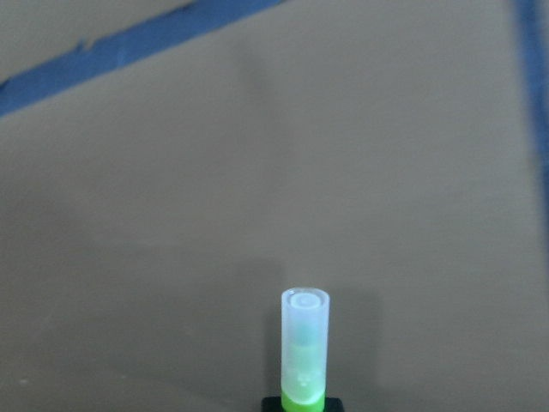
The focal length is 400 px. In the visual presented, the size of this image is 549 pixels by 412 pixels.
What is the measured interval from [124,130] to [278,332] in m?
0.10

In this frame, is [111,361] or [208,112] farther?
[111,361]

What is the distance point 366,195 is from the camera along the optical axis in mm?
145

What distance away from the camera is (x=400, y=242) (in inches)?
5.91

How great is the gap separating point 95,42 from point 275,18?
0.06 metres

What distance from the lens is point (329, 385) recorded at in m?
0.17

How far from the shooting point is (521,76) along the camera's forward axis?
135 millimetres

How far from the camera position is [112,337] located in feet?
0.52

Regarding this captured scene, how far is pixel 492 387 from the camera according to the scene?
0.17 m

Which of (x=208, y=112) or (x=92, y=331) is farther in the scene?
(x=92, y=331)

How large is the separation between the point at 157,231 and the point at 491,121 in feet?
0.41

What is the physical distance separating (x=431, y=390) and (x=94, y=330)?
5.54 inches

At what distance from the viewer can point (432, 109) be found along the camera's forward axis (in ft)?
0.45

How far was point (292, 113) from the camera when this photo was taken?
0.446ft

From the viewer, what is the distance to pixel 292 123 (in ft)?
0.45

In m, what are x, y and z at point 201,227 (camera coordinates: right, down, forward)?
(-0.027, 0.007, 0.146)

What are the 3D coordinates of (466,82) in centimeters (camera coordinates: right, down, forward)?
(6.5, -4.3, 13.5)

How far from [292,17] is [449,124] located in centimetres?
6.5

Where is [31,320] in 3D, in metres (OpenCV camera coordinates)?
(-0.095, 0.044, 0.154)

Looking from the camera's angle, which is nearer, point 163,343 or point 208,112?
point 208,112

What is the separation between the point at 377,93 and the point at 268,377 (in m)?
0.12
